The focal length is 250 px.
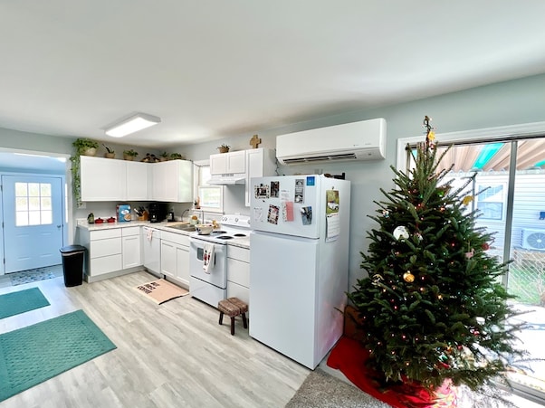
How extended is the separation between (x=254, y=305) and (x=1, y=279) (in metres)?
4.83

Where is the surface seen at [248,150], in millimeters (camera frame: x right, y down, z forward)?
(-333, -734, 3349)

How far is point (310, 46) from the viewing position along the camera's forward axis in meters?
1.57

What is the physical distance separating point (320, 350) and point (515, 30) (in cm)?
267

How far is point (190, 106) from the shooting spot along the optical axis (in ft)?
8.59

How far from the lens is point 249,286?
108 inches

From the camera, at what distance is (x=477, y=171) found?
2.28 metres

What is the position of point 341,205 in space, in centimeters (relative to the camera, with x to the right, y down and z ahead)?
(71, 2, 252)

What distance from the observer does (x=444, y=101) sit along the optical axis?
2264 millimetres

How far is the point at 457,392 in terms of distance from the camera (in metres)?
2.02

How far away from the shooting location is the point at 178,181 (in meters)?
4.38

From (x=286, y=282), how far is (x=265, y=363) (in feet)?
2.52

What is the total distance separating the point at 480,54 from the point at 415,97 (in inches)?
27.0

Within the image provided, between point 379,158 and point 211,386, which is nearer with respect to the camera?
point 211,386

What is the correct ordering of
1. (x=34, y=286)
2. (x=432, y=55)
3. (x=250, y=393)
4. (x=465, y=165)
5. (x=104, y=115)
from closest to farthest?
(x=432, y=55)
(x=250, y=393)
(x=465, y=165)
(x=104, y=115)
(x=34, y=286)

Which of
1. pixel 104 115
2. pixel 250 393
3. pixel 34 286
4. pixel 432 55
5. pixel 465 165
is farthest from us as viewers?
pixel 34 286

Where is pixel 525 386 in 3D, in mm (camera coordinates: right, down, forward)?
(2035, 1472, 2023)

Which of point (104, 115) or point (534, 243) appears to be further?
point (104, 115)

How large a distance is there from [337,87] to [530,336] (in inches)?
110

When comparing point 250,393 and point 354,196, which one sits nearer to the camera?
point 250,393

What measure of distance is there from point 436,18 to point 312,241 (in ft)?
5.39

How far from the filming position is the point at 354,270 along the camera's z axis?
2781 mm

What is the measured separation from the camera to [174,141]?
14.4 feet
